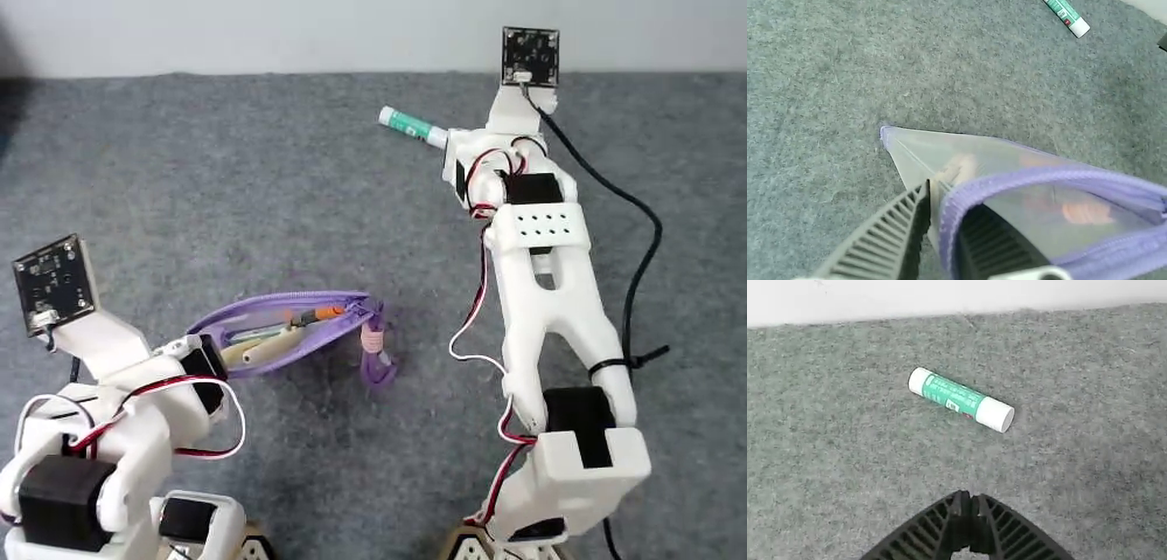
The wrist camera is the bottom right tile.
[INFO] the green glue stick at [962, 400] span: 3.4 in
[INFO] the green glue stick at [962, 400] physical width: 0.8 in
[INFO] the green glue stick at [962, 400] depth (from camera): 11.0 in
